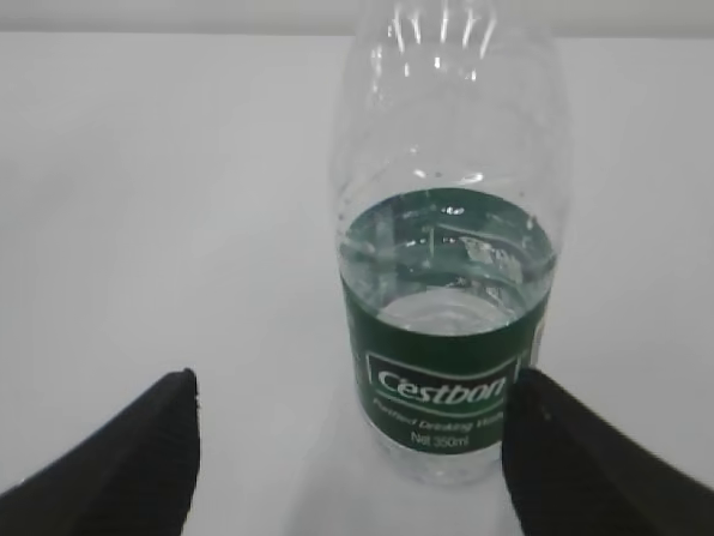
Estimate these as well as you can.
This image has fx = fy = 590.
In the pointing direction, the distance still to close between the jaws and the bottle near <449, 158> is 8.4 inches.
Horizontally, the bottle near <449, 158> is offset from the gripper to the right.
